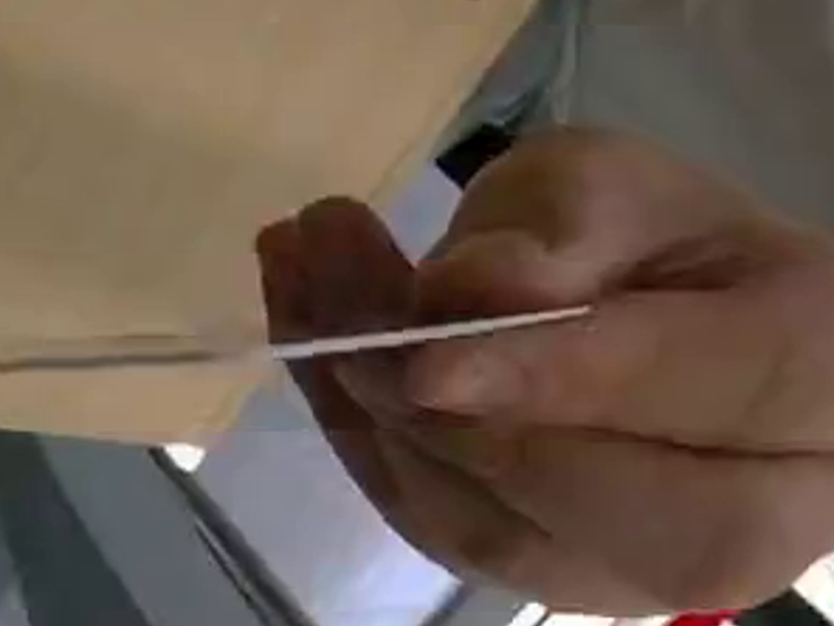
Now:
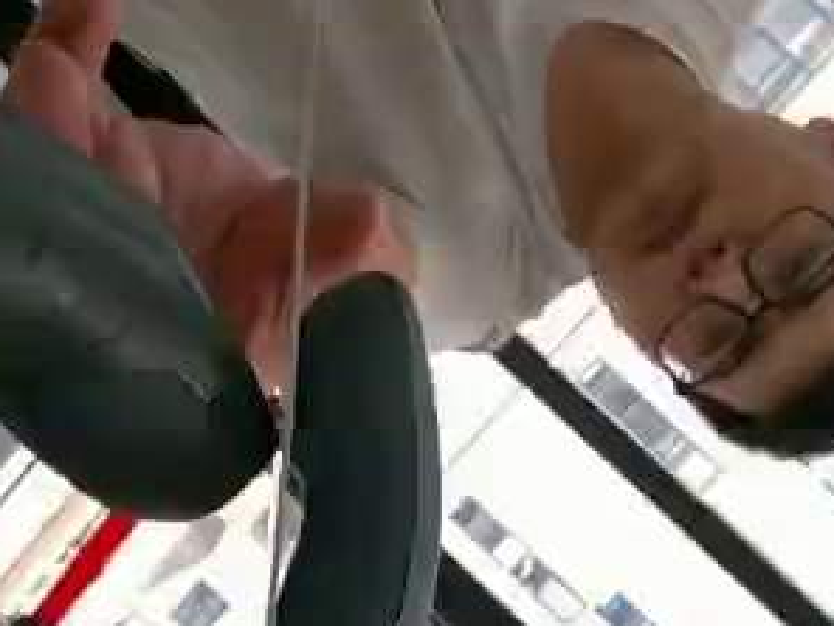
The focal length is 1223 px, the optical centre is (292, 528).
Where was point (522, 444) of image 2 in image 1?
out of view
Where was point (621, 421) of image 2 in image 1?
out of view
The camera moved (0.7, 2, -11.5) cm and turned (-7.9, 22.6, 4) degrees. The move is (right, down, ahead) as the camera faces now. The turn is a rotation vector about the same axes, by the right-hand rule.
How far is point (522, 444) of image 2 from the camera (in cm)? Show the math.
Match in image 1: out of view, so can't triangulate
Estimated depth ≈ 364.5 cm
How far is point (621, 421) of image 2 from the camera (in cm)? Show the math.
Match in image 1: out of view, so can't triangulate
Estimated depth ≈ 353.3 cm
